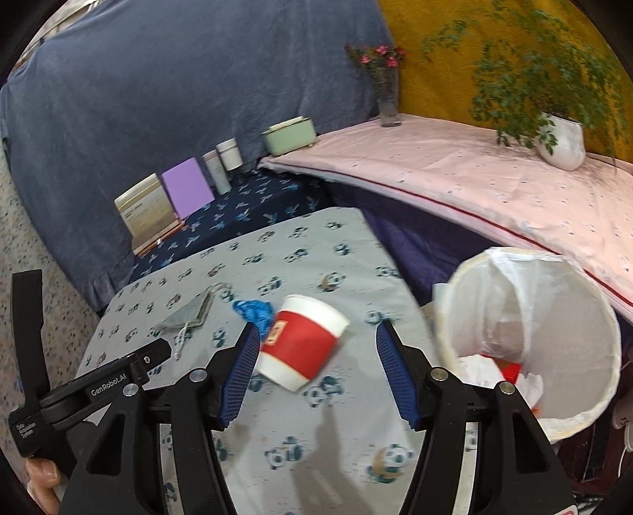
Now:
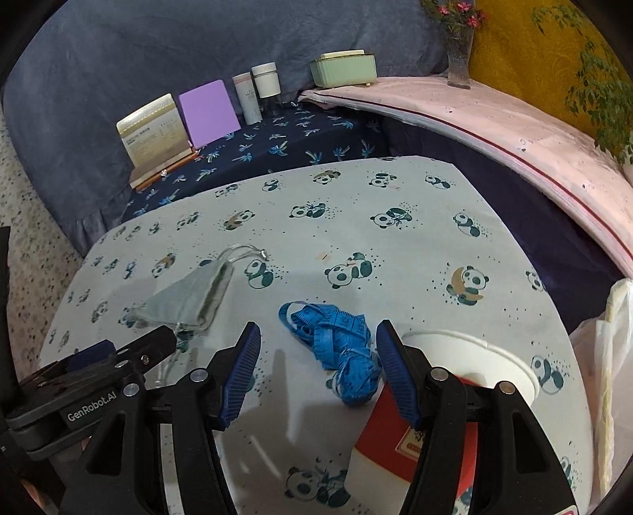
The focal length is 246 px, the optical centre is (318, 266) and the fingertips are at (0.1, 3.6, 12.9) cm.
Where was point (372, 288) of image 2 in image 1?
[280, 292]
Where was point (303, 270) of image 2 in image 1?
[247, 290]
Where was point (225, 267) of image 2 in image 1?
[209, 295]
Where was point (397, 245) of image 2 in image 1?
[296, 269]
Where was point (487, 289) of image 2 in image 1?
[343, 282]
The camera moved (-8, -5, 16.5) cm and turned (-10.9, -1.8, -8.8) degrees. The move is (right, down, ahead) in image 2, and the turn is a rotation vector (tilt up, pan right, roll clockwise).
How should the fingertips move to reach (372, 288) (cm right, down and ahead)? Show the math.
Match in image 1: (280, 292)
Lens distortion: small
Corrected for the turn = (280, 292) rotated by (10.9, 1.8, 8.8) degrees = (288, 240)
Disparity in x = 288 - 372 = -84 px
Pixels from centre = 288 - 318 = -30 px
Depth = (focal length * move right - pixels from centre * move ahead) / disparity = (246 * (-8) - (-30) * 16.5) / (-84) = (-1968 - (-495)) / (-84) = -1473 / (-84) = 17.5 cm
Right of the camera = (x - centre x) * depth / focal length = (372 - 318) * 17.5 / 246 = 3.8 cm
Down from the camera = (y - centre y) * depth / focal length = (288 - 266) * 17.5 / 246 = 1.6 cm
From the fingertips = (right, down, depth) - fingertips = (3.8, 1.6, 17.5) - (0.1, 3.6, 12.9) = (3.7, -2.0, 4.6) cm
Between the fingers? no
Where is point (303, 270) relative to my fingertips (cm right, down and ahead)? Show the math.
Match in image 1: (247, 290)
Lens distortion: too large to triangulate
Estimated depth ≈ 19.1 cm
Right of the camera = (x - centre x) * depth / focal length = (303 - 318) * 19.1 / 246 = -1.2 cm
Down from the camera = (y - centre y) * depth / focal length = (270 - 266) * 19.1 / 246 = 0.3 cm
From the fingertips = (right, down, depth) - fingertips = (-1.2, 0.3, 19.1) - (0.1, 3.6, 12.9) = (-1.3, -3.3, 6.2) cm
Between the fingers? no
